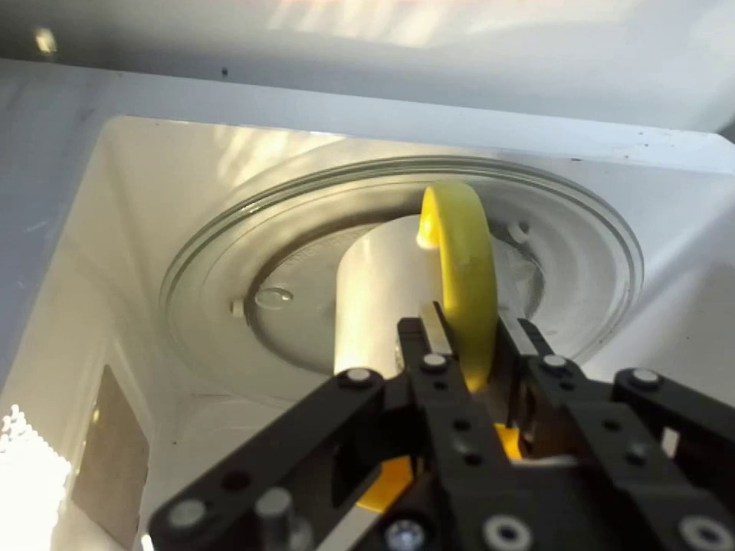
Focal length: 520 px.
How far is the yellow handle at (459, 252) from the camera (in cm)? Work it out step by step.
Actual size ≈ 6.0 cm
Endpoints: (437, 184), (493, 353)
Size in pixels = sqrt((493 - 437)^2 + (353 - 184)^2) = 178 px
Distance from the camera = focal length * actual size / size in pixels = 520 * 6.0 / 178 = 17.5 cm
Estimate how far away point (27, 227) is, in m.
0.161
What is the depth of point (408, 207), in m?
0.242
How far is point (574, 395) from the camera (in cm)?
11.5
